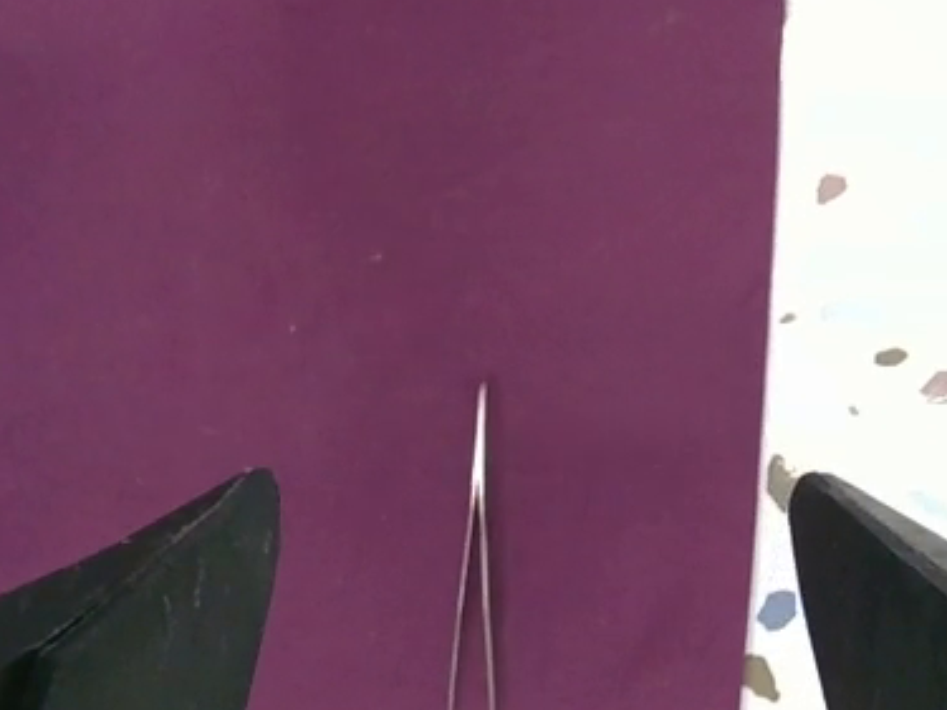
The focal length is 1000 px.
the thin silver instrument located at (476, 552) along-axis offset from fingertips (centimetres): 9
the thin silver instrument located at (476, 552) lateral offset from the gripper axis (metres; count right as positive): -0.02
